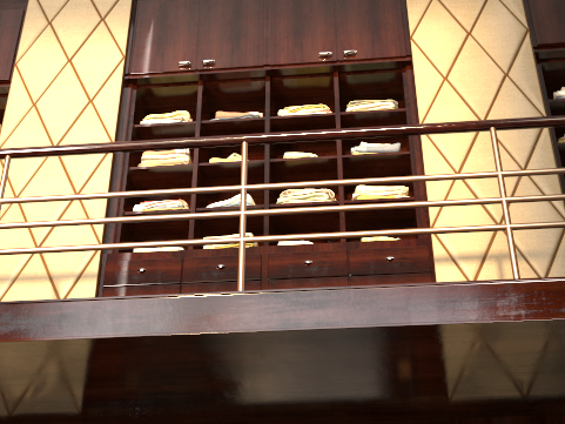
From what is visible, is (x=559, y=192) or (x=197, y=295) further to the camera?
(x=559, y=192)

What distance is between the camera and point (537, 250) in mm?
4550

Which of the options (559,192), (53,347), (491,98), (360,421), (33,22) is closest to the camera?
(53,347)

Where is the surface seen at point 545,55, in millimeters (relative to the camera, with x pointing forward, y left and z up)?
(5310, -1341, 798)

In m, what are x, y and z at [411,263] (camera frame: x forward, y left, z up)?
(4.64, -0.57, -0.23)

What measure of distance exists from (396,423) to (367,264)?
740 mm

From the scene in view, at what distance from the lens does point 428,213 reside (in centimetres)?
476

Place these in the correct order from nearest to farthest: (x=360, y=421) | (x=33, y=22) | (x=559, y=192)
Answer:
(x=360, y=421)
(x=559, y=192)
(x=33, y=22)

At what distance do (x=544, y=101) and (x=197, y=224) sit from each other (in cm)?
181

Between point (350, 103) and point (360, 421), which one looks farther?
point (350, 103)

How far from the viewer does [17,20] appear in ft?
18.8

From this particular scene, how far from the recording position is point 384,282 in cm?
461

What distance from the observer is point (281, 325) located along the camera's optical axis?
3.62 meters

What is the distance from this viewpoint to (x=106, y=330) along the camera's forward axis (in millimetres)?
3675

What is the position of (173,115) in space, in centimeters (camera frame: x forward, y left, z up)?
(541, 57, 50)

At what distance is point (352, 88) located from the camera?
550 cm

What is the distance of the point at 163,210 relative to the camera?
503cm

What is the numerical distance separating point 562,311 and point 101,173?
2386mm

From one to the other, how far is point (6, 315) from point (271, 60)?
2.23 metres

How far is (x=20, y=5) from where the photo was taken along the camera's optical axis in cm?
628

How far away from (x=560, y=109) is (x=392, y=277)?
1.36 meters

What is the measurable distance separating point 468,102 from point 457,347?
5.59 ft

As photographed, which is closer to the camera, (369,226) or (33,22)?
(369,226)
